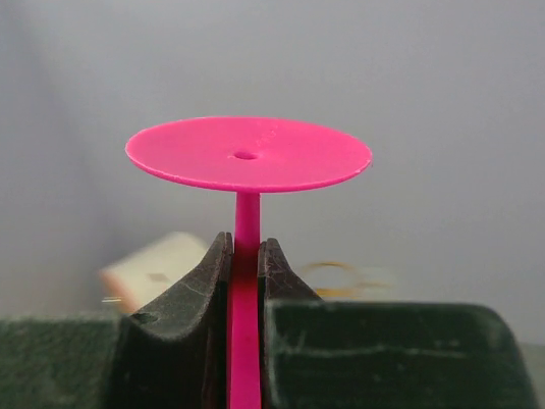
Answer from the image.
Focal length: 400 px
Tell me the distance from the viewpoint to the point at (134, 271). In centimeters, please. 71.0
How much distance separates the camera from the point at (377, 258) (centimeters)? 73.9
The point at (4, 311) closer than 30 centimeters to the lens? No
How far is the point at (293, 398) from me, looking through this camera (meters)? 0.030
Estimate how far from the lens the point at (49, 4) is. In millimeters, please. 694
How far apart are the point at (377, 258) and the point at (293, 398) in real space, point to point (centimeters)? 73.9
